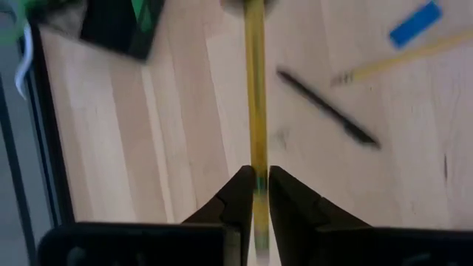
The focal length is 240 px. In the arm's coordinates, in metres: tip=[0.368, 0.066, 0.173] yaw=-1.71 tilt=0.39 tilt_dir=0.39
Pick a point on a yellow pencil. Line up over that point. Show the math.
Yellow pencil: pixel (358, 74)
Spot straight below the gripper: (279, 149)
Gap right in the picture ≈ 0.089 m
Gap up in the picture ≈ 0.086 m
Picture right, in the arm's axes = (cos(yaw), sin(yaw)) = (cos(-1.71), sin(-1.71)) = (-0.139, -0.990)
Picture up, in the arm's axes = (-sin(yaw), cos(yaw)) = (0.990, -0.139)
Move = gap right × picture right + gap up × picture up = 0.089 × (-0.139, -0.990) + 0.086 × (0.990, -0.139) = (0.073, -0.100) m
Target = tip + move = (0.368, 0.066) + (0.073, -0.100) = (0.441, -0.034) m
Distance to move = √(0.073² + (-0.100)²) = 0.124 m
Lined up to begin with (within 0.02 m)? 0.124 ≥ 0.02, so no
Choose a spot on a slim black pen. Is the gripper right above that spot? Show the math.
Slim black pen: pixel (353, 130)
Spot straight below the gripper: (279, 149)
Gap right in the picture ≈ 0.083 m
Gap up in the picture ≈ 0.023 m
Picture right, in the arm's axes = (cos(yaw), sin(yaw)) = (cos(-1.71), sin(-1.71)) = (-0.139, -0.990)
Picture up, in the arm's axes = (-sin(yaw), cos(yaw)) = (0.990, -0.139)
Move = gap right × picture right + gap up × picture up = 0.083 × (-0.139, -0.990) + 0.023 × (0.990, -0.139) = (0.011, -0.085) m
Target = tip + move = (0.368, 0.066) + (0.011, -0.085) = (0.379, -0.019) m
Distance to move = √(0.011² + (-0.085)²) = 0.086 m
Lined up (within 0.02 m)? 0.086 ≥ 0.02, so no
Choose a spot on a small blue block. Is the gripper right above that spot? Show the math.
Small blue block: pixel (427, 15)
Spot straight below the gripper: (279, 149)
Gap right in the picture ≈ 0.154 m
Gap up in the picture ≈ 0.143 m
Picture right, in the arm's axes = (cos(yaw), sin(yaw)) = (cos(-1.71), sin(-1.71)) = (-0.139, -0.990)
Picture up, in the arm's axes = (-sin(yaw), cos(yaw)) = (0.990, -0.139)
Move = gap right × picture right + gap up × picture up = 0.154 × (-0.139, -0.990) + 0.143 × (0.990, -0.139) = (0.120, -0.172) m
Target = tip + move = (0.368, 0.066) + (0.120, -0.172) = (0.488, -0.106) m
Distance to move = √(0.120² + (-0.172)²) = 0.210 m
Lined up (within 0.02 m)? 0.210 ≥ 0.02, so no
